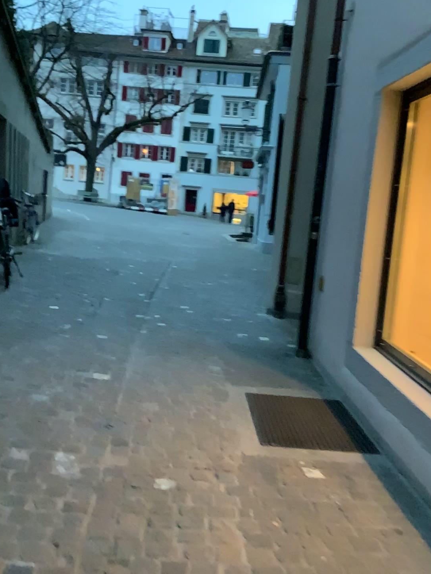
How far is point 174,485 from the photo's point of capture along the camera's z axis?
2799 mm

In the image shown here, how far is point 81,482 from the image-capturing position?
8.93 feet

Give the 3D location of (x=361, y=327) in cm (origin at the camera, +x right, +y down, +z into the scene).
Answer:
(97, 27, 426)

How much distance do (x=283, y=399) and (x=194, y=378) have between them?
25.6 inches

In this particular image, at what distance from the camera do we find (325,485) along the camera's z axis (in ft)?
9.68

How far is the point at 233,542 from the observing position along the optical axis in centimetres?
240

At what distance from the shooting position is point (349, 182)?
446 centimetres

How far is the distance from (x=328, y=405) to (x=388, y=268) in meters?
0.97

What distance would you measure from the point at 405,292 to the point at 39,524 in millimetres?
2739

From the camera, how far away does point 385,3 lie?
3876 millimetres

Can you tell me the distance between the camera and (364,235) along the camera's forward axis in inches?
164

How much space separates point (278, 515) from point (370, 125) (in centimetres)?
262

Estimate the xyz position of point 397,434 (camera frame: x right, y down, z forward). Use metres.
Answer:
(0.89, 0.73, 3.20)

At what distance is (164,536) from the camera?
2398 mm

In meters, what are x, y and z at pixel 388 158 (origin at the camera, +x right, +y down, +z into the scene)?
(1.11, -0.83, 4.06)

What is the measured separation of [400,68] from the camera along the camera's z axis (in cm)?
352
